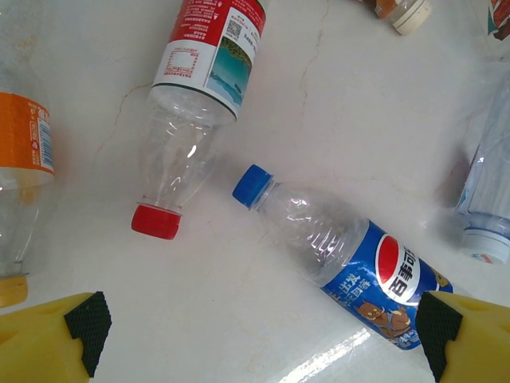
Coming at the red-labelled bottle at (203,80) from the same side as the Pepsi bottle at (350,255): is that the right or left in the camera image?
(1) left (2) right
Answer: 2
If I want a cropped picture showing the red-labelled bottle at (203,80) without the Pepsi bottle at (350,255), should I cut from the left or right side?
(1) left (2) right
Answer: 2
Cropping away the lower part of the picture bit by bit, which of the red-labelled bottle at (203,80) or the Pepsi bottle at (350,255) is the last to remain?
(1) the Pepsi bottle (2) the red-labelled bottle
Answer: 2
